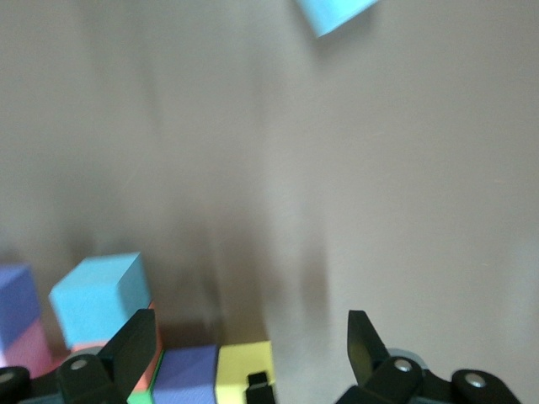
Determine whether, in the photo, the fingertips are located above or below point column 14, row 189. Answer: below
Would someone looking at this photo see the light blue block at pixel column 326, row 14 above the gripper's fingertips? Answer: yes
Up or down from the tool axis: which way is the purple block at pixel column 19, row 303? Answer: down
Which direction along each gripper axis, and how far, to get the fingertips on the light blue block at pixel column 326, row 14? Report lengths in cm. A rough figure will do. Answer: right by 5, up by 21 and forward by 12
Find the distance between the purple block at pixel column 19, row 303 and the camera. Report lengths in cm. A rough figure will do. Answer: 32
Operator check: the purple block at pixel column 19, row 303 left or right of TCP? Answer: left
